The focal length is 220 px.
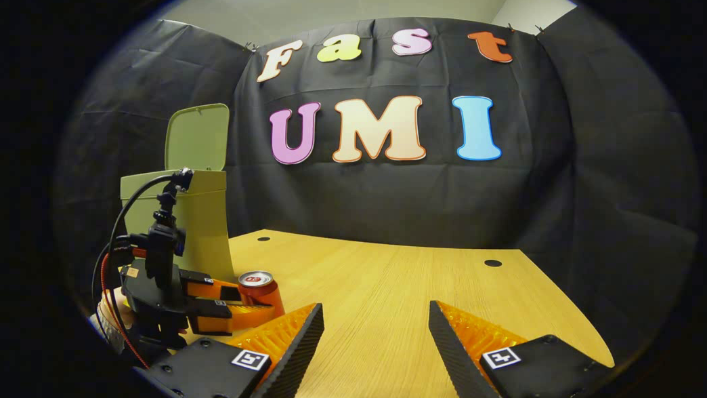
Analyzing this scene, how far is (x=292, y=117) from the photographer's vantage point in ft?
3.01

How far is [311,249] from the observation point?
0.75 meters

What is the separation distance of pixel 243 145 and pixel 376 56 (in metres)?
0.81

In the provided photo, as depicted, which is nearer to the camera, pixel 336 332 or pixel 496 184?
pixel 336 332

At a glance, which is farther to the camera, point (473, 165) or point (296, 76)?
point (296, 76)

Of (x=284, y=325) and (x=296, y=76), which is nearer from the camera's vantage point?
(x=284, y=325)

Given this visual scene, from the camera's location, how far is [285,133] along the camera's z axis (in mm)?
938

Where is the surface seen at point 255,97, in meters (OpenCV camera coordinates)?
(-0.526, -0.627, 0.996)

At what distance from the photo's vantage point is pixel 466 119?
666 mm

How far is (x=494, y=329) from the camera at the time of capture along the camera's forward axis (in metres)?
0.08

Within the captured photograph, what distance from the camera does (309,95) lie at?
0.88 meters

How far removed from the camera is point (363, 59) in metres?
0.78

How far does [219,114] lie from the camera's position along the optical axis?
0.40m

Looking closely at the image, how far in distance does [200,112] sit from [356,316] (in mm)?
596

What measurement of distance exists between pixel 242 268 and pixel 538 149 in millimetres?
1058

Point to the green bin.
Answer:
(198,220)

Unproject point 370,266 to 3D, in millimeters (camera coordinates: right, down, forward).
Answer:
(47, 211, 588)

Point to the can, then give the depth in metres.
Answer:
(258,285), 0.252 metres

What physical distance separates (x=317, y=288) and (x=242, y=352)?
1.391 feet
